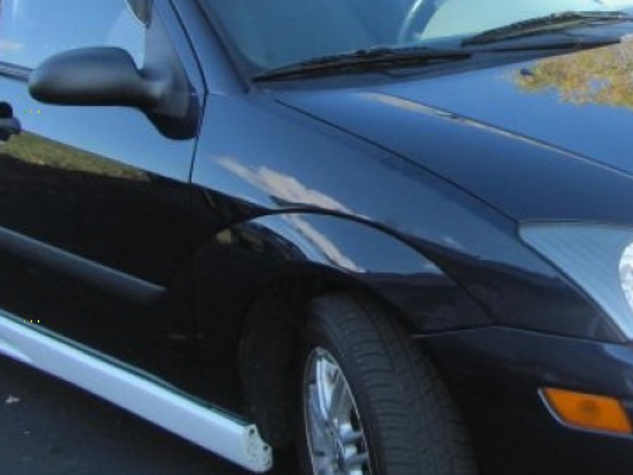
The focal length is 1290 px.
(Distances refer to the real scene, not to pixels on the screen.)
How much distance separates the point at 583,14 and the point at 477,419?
1.55m

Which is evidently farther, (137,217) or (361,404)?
(137,217)

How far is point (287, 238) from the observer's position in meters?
2.79

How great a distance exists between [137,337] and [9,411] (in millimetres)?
1136

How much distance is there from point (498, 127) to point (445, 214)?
33 cm

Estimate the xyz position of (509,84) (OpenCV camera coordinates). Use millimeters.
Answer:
(460, -366, 3045)

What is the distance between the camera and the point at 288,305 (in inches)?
115

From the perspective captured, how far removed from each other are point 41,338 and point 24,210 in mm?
376

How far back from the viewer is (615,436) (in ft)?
7.67

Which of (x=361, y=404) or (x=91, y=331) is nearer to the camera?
(x=361, y=404)

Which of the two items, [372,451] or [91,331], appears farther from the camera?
[91,331]

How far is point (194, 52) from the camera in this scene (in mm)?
3139

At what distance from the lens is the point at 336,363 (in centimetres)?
278

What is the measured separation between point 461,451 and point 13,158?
172 cm

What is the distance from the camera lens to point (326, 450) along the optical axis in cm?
295

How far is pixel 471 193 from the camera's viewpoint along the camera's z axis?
2.55 metres

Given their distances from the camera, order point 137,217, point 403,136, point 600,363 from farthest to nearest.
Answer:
point 137,217 → point 403,136 → point 600,363

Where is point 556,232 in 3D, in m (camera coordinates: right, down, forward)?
(0.46, -0.01, 2.45)

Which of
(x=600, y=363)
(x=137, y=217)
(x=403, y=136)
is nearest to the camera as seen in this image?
(x=600, y=363)

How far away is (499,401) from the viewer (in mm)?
2446

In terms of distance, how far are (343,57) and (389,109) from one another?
0.38m

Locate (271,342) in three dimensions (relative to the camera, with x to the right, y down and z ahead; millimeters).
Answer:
(-100, 242, 3019)

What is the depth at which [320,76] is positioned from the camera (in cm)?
312
